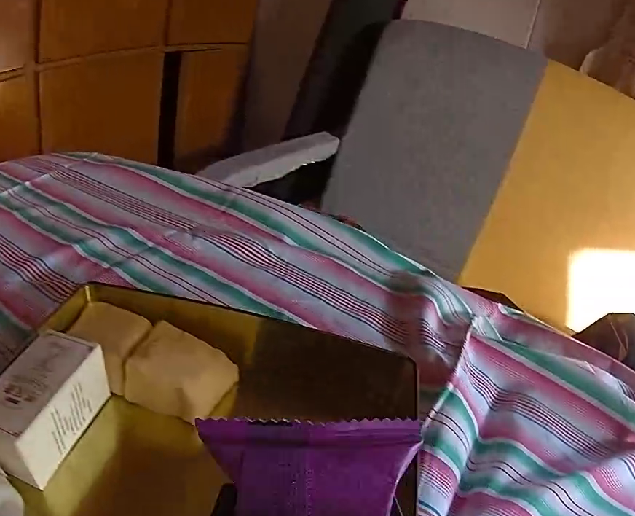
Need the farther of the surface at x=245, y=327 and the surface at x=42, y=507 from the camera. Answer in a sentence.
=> Of the surface at x=245, y=327 and the surface at x=42, y=507, the one farther from the camera is the surface at x=245, y=327.
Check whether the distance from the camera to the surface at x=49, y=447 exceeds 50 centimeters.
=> nope
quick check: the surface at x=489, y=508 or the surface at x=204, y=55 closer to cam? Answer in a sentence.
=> In this photo, of the surface at x=489, y=508 and the surface at x=204, y=55, the one closer to the camera is the surface at x=489, y=508.
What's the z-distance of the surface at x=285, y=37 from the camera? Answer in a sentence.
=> In this image, the depth of the surface at x=285, y=37 is roughly 132.3 centimeters.
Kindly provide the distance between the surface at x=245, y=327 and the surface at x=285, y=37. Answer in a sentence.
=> The straight-line distance between the surface at x=245, y=327 and the surface at x=285, y=37 is 125.5 centimeters.
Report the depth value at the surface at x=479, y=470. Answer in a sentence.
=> Looking through the camera, the surface at x=479, y=470 is about 30.7 centimeters away.
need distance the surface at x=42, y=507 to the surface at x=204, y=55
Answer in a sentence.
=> distance from the surface at x=42, y=507 to the surface at x=204, y=55 is roughly 122.3 centimeters
